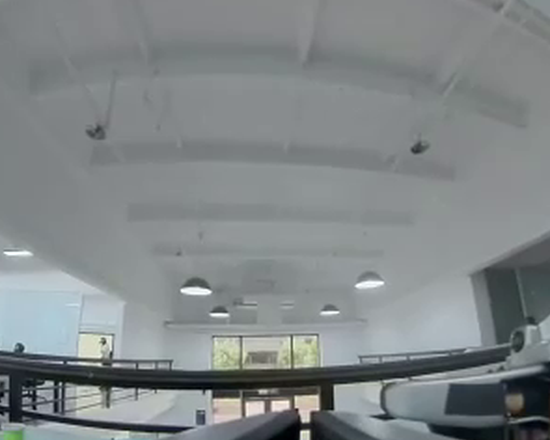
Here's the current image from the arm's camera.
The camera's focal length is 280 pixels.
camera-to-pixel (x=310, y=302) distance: 716 cm
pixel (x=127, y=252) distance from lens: 544 cm
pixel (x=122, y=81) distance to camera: 272 cm
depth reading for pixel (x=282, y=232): 609 cm
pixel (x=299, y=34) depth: 255 cm
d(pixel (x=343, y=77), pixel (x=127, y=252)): 498 cm
